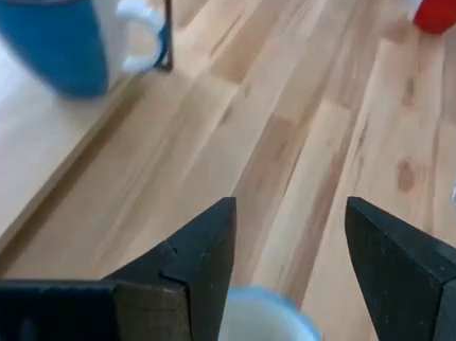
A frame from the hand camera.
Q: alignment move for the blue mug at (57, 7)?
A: I'd say 12.8 cm left and 6.7 cm up.
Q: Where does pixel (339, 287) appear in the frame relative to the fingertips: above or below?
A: Pixel (339, 287) appears below the fingertips in the frame.
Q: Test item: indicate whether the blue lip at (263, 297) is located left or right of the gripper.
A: Left!
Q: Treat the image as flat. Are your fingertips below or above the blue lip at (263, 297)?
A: The fingertips appear above the blue lip at (263, 297) in the image.
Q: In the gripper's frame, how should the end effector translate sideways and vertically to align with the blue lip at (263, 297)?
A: Move the gripper 1.1 cm left and 6.8 cm down.
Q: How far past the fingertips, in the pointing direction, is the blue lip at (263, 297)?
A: About 3.7 cm along the axis.
